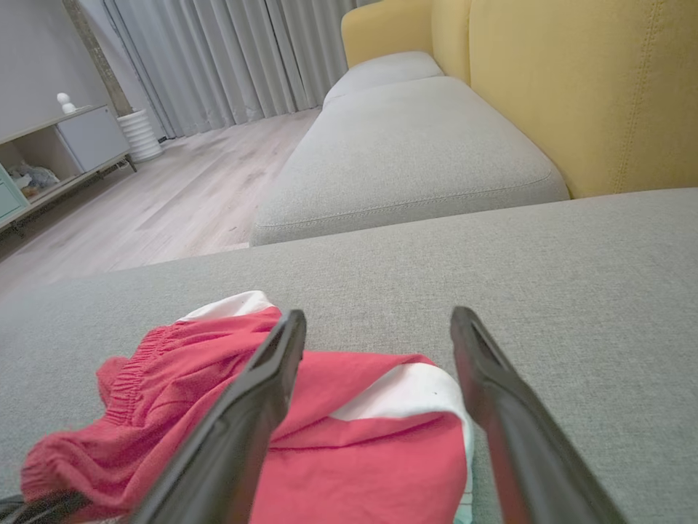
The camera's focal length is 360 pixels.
Where in the image can you see the garment?
=> [146, 394]
does the yellow backrest seen at [635, 86] exceed 98 centimetres in distance from the camera
Reply YES or NO.
=> NO
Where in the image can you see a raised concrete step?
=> raised concrete step not visible
For this image, determine the depth of the spot at [620, 22]. [cm]
=> 43.8 centimetres
Camera distance of the spot at [523, 257] (cm)?
=> 31.9 centimetres
